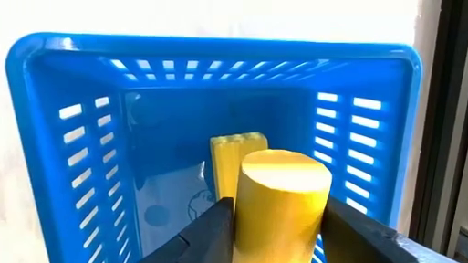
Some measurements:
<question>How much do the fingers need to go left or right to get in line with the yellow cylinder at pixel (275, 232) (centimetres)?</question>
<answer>left by 0.4 cm</answer>
